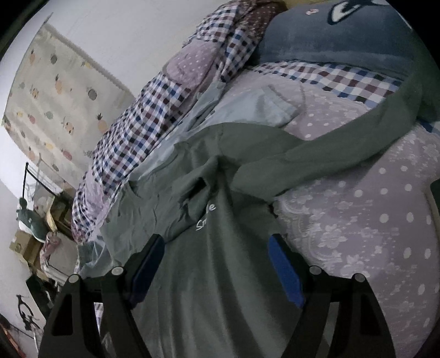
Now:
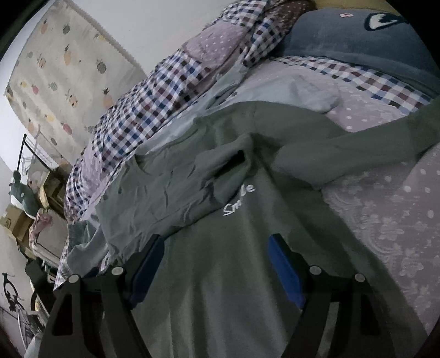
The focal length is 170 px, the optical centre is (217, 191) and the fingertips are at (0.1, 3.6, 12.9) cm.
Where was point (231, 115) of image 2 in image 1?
[204, 138]
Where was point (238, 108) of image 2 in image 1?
[209, 131]
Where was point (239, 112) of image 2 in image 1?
[210, 135]
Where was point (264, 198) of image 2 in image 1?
[222, 215]
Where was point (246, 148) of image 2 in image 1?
[210, 172]
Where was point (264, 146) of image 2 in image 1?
[230, 166]
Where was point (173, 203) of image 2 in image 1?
[160, 222]
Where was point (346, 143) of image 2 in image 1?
[297, 155]
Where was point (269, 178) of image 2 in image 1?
[226, 197]
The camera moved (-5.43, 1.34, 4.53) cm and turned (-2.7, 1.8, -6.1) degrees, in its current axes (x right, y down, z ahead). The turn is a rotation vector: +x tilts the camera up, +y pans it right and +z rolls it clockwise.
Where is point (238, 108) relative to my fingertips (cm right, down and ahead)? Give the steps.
In image 1: (209, 131)
Lens distortion: too large to triangulate
Depth ≈ 29.3 cm
Right of the camera ≈ 4.1 cm
Down from the camera ≈ -15.7 cm
From the fingertips = (right, down, depth) − fingertips = (4.1, -15.7, 29.3) − (0.1, 3.6, 12.9) = (4.0, -19.3, 16.4) cm
Between the fingers? no
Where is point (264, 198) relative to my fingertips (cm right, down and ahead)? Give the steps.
In image 1: (222, 215)
Lens distortion: small
Without the rotation = (222, 215) rotated by (2.7, -1.8, 6.1) degrees = (215, 207)
Parallax in x = 215 − 264 = -49 px
Pixels from centre = 215 − 217 = -2 px
Depth = (focal length × move right − pixels from centre × move ahead) ÷ parallax = (170 × (-5.43) − (-2) × 4.53) ÷ (-49) = (-923.1 − (-9.06)) ÷ (-49) = -914.04 ÷ (-49) = 18.7 cm
Right of the camera ≈ 5.4 cm
Down from the camera ≈ 0.8 cm
From the fingertips = (right, down, depth) − fingertips = (5.4, 0.8, 18.7) − (0.1, 3.6, 12.9) = (5.3, -2.8, 5.8) cm
Between the fingers? no
